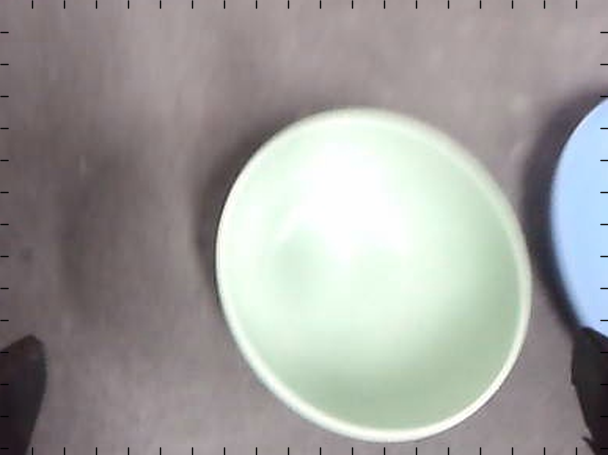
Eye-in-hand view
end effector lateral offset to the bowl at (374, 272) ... right by 0.030 m
